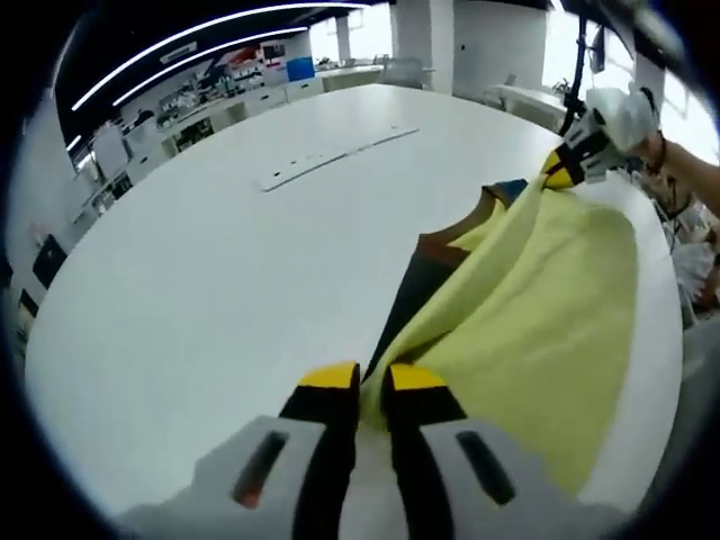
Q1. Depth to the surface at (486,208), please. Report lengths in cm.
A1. 21.4 cm.

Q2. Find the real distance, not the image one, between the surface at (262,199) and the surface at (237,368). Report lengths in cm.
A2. 20.1 cm.

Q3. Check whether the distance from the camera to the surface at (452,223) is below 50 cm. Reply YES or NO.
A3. YES.

